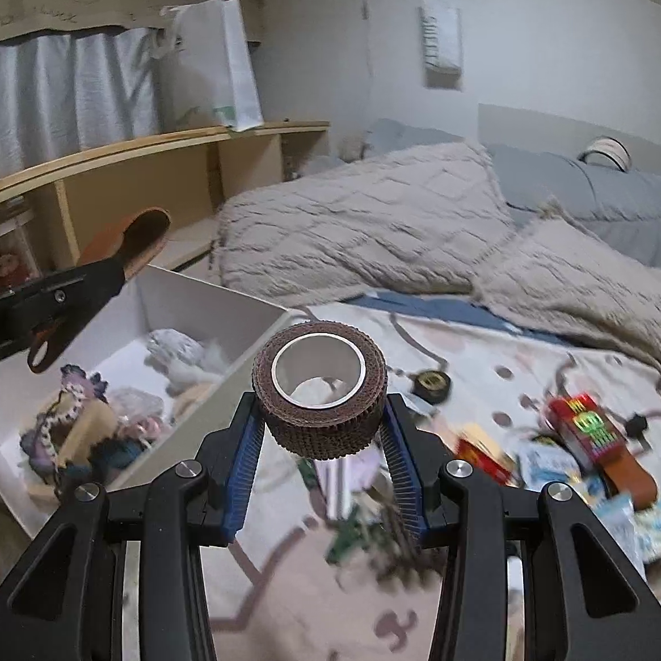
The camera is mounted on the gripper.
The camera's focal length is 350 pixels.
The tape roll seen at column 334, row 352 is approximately 3.9 centimeters in width.
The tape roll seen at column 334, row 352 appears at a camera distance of 11.8 centimeters.
